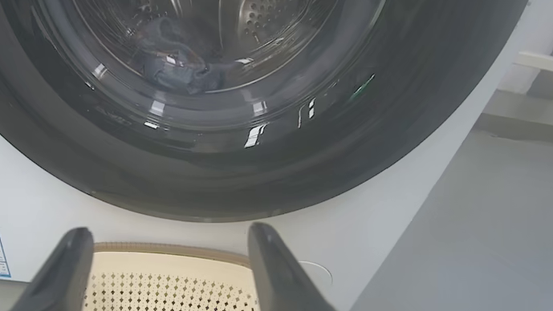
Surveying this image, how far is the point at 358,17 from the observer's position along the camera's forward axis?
33.2cm

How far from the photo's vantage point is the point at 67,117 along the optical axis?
294mm

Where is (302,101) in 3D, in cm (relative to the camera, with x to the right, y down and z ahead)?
(2.2, -4.8, 36.2)

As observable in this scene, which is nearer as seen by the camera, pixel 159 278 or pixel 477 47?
pixel 477 47

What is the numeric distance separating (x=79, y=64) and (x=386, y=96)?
0.253 m

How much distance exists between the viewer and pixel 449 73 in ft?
1.079

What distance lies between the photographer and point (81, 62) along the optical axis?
306 mm

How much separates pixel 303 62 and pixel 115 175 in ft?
0.633

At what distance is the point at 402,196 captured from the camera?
0.453 metres

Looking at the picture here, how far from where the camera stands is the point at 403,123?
35.1cm

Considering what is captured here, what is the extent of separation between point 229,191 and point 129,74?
14.0 centimetres

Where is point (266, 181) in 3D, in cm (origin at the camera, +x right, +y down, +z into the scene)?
(-0.9, 2.4, 36.8)

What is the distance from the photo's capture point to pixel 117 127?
0.322m

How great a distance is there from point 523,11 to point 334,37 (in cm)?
12.8

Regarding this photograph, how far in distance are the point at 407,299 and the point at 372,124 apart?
0.448 meters

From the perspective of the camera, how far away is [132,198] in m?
0.341

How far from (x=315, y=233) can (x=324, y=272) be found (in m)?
0.071

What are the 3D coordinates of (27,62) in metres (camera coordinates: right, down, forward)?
(-0.185, -0.072, 0.264)

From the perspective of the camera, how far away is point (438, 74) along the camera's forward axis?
329 millimetres

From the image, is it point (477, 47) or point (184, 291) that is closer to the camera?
point (477, 47)
